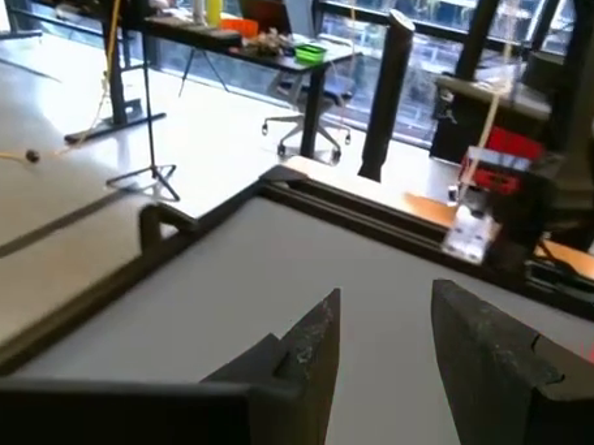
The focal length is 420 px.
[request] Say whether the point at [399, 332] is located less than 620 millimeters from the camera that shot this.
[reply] Yep.
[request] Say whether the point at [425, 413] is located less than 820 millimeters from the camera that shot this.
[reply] Yep.
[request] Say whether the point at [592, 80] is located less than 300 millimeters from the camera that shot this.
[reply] Nope.
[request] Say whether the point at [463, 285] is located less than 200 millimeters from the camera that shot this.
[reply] Nope.
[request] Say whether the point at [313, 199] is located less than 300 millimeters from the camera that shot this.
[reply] Nope.
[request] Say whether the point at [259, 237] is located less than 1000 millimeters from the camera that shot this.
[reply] Yep.
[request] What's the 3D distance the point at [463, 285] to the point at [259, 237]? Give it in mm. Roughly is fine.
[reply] 266 millimeters.
